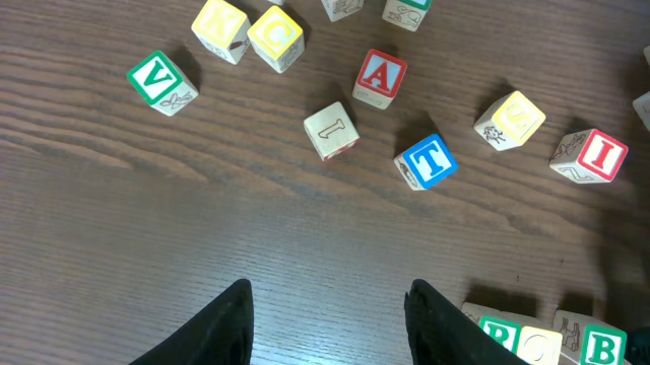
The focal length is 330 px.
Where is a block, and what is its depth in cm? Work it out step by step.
Location: (156, 77)
Endpoints: (144, 99), (179, 70)
Span in pixels = √((179 − 144)² + (99 − 70)²) = 45 px
Real span ≈ 3.1 cm
Distance from the camera = focal length × real span ÷ span in pixels = 330 × 3.1 ÷ 45 = 22.7 cm
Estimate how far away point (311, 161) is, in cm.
26.0
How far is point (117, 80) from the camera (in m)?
0.26
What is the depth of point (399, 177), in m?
0.26
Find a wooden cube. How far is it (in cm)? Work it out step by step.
Location: (276, 37)
Endpoints: (258, 21), (297, 57)
Span in pixels = √((297 − 258)² + (57 − 21)²) = 53 px
Real span ≈ 3.8 cm
Distance from the camera = focal length × real span ÷ span in pixels = 330 × 3.8 ÷ 53 = 23.7 cm
